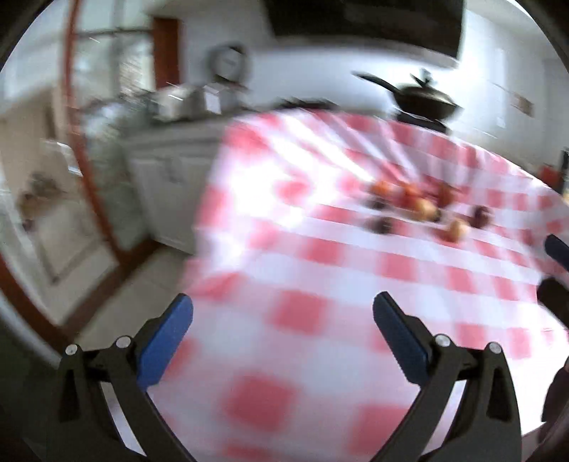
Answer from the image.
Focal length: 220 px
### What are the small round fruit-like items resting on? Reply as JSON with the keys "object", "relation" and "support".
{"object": "small round fruit-like items", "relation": "on", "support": "table covered with a checked cloth"}

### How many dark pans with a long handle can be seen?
There is one dark pan with a long handle.

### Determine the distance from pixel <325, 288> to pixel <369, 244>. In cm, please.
11.8

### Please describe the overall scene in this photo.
The photo shows a blurry indoor room that looks like a kitchen, with a large table under a red and white checked cloth. Small round items and cookware are toward the far side, and a pale counter and a wood-framed glass panel are on the left. Black and blue gripper fingers reach in at the bottom and right edges.

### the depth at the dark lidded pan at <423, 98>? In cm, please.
50.3

